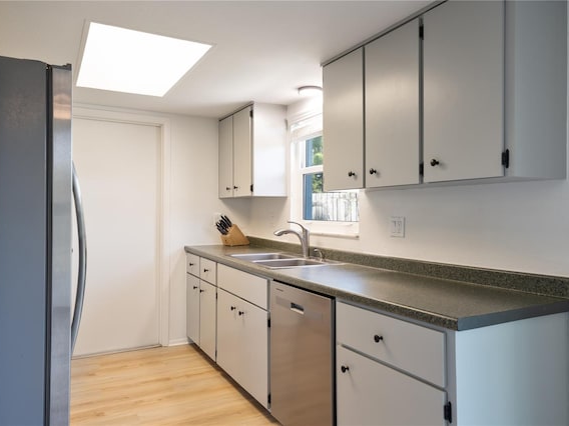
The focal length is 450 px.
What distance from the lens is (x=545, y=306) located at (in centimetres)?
151

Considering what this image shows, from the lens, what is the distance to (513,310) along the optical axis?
4.73 feet

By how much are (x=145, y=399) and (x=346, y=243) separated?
64.4 inches

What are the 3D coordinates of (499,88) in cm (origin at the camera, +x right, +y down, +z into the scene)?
(76, -44, 156)

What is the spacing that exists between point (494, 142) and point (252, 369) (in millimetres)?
1908

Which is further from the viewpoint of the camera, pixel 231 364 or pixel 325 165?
pixel 231 364

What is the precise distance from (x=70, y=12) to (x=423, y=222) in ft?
6.31

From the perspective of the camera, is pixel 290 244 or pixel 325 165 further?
pixel 290 244

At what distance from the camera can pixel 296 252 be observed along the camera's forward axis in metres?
3.38

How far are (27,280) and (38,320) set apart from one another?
12 centimetres

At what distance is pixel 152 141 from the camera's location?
13.4 ft

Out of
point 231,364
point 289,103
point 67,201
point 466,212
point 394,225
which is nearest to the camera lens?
point 67,201

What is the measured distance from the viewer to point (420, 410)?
1.44 meters

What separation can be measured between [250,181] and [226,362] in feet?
4.51

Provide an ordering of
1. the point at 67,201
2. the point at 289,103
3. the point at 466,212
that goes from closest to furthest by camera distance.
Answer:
the point at 67,201
the point at 466,212
the point at 289,103

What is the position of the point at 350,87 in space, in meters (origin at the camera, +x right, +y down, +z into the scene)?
(0.34, -0.66, 2.32)

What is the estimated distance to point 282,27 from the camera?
2.11 meters

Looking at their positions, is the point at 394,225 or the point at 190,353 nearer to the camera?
the point at 394,225

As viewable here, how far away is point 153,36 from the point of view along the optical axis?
259 centimetres

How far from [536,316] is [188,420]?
1971mm

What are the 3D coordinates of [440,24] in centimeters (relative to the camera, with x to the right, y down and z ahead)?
(63, -77, 179)

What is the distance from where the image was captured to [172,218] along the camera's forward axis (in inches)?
159

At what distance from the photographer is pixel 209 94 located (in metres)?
3.33
